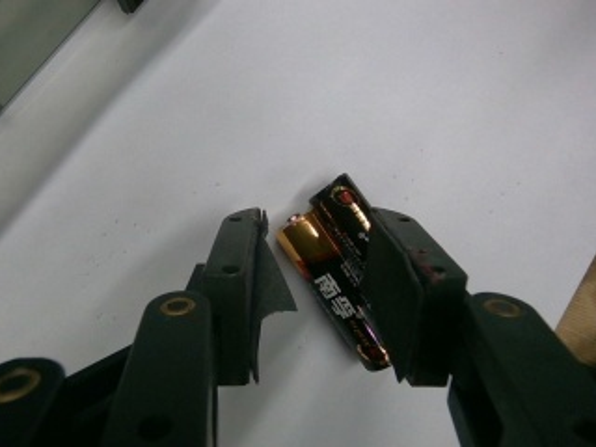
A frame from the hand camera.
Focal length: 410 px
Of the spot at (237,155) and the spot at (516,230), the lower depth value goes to the spot at (237,155).
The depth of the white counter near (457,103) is fourteen centimetres.
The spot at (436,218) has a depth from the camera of fourteen centimetres.
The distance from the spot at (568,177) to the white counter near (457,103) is five centimetres.
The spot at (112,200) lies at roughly eleven centimetres from the camera.
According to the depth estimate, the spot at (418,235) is nine centimetres from the camera.
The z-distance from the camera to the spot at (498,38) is fifteen centimetres.
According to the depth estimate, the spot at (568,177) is fifteen centimetres from the camera.
